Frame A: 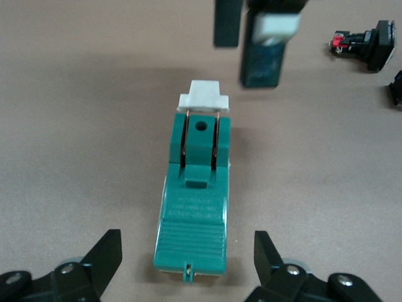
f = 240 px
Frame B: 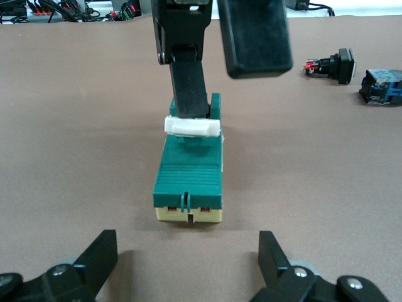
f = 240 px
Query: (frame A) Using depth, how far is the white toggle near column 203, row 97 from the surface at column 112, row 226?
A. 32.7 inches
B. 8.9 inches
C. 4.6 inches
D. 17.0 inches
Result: C.
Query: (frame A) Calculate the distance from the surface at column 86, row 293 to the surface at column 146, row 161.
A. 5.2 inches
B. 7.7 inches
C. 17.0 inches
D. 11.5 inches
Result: A.
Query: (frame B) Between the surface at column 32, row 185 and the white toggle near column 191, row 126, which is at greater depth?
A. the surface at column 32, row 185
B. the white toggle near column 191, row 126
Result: A.
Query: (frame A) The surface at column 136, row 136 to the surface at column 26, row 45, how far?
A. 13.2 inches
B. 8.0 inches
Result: B.
